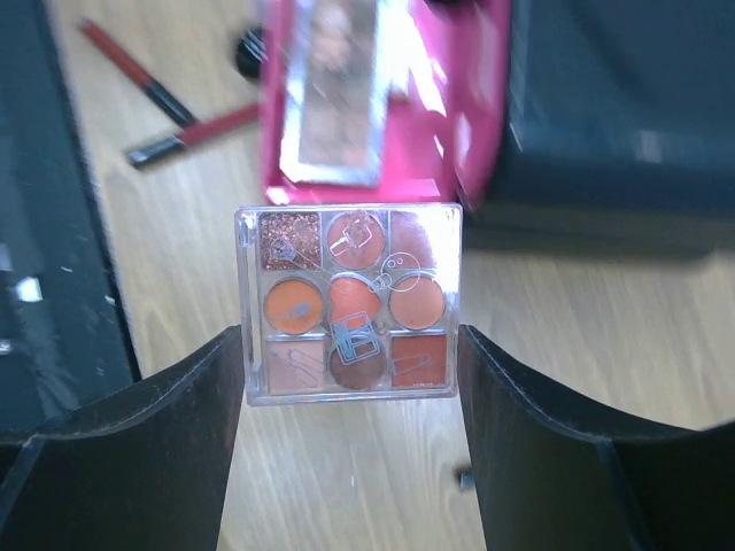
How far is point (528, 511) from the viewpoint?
82 millimetres

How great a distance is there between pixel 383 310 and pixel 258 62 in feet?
0.57

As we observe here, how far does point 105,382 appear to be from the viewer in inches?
12.34

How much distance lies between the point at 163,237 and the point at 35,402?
14.3 centimetres

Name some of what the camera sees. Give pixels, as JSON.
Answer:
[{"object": "square clear eyeshadow palette", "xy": [350, 302]}]

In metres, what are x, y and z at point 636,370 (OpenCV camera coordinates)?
(0.201, 0.070, 0.338)

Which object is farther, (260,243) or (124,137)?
(124,137)

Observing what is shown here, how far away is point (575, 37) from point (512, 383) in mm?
126

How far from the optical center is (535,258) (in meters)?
0.34

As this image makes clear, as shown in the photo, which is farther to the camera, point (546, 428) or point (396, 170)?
point (396, 170)

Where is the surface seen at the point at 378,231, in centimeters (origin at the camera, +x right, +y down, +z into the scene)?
(0.2, -1.5, 14.4)

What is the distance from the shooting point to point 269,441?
1.042 ft

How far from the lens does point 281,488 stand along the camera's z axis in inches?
12.45

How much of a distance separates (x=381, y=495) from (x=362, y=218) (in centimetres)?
24.8

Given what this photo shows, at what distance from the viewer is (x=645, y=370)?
0.34 metres

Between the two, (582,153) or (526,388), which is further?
(582,153)

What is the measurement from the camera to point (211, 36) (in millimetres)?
333

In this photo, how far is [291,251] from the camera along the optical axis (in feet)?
0.48
